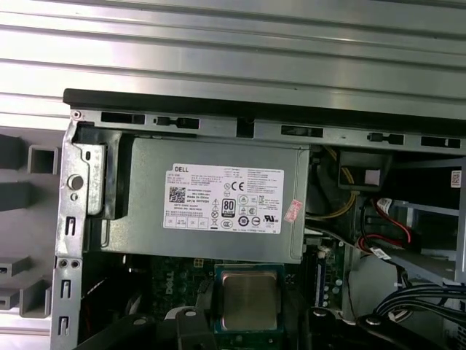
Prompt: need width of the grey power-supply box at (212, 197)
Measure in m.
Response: I'd put it at 0.077 meters.

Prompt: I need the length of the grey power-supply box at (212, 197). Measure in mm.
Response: around 114 millimeters

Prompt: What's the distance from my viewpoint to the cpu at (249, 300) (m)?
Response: Its depth is about 0.151 meters.

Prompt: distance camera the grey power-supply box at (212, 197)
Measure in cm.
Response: Estimated at 19.0 centimeters.

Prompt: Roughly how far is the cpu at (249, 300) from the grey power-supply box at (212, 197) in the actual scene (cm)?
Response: I'd say 6.8 centimeters.

